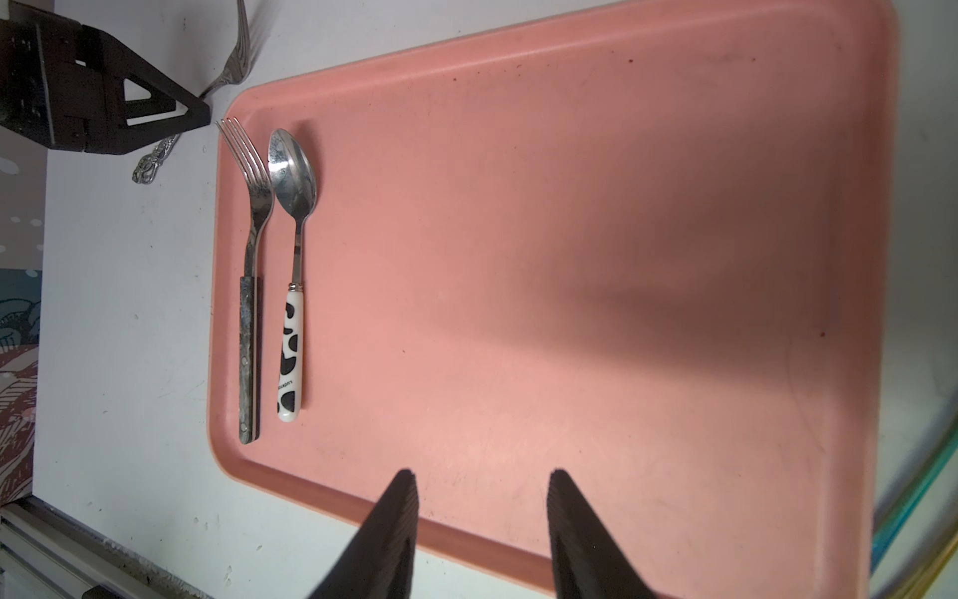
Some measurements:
Figure out the three-component gripper-frame offset to the pink tray at (571, 258).
Options: 1.8 inches right, 1.0 inches down and 4.1 inches forward | 1.8 inches right, 1.0 inches up and 4.1 inches forward | 1.8 inches left, 1.0 inches up and 4.1 inches forward | 1.8 inches left, 1.0 inches down and 4.1 inches forward
1.8 inches right, 1.0 inches up and 4.1 inches forward
The spoon at (294, 181): offset from the fingertips, in the hand frame?
Options: 5.0 inches right, 2.0 inches down and 6.8 inches forward | 5.0 inches left, 2.0 inches down and 6.8 inches forward | 5.0 inches left, 2.0 inches up and 6.8 inches forward | 5.0 inches right, 2.0 inches up and 6.8 inches forward
5.0 inches left, 2.0 inches up and 6.8 inches forward
From the wrist cam's point of view, where is the dark-handled fork at (254, 232) relative to the gripper's aim, horizontally and vertically?
Options: 6.7 inches right and 0.6 inches up | 6.7 inches left and 0.6 inches up
6.7 inches left and 0.6 inches up
Suppose you drive the end effector forward by 13 inches. Would you still come up short of the dark-handled fork at (254, 232)?
Options: No | Yes
No
